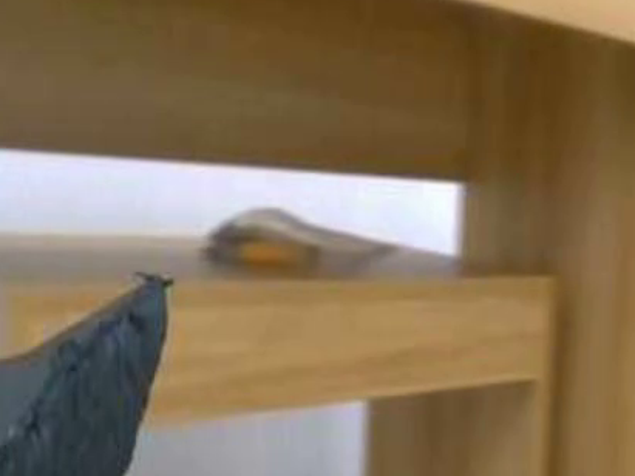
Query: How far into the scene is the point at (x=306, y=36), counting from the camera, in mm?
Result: Close to 876 mm.
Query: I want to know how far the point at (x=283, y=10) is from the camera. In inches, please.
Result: Roughly 33.8 in from the viewpoint.
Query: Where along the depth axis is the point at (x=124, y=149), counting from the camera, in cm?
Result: Approximately 78.5 cm.
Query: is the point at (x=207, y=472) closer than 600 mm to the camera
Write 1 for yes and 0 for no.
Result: 0
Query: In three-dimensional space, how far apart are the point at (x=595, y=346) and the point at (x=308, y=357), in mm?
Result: About 371 mm, straight-line.
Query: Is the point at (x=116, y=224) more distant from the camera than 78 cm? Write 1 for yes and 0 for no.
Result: 1
